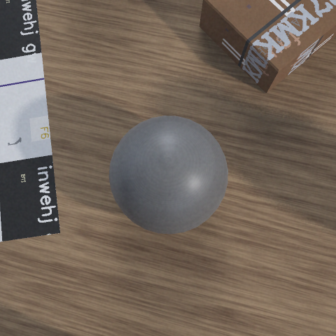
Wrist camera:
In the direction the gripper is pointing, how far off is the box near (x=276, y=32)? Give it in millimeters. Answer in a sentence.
Ignoring sideways offset, the box near (x=276, y=32) is ahead of the fingertips along the gripper's pointing direction by 166 millimeters.

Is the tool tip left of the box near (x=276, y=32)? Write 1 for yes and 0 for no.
1

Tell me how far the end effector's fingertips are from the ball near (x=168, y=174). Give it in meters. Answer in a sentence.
The straight-line distance between the gripper tips and the ball near (x=168, y=174) is 0.102 meters.

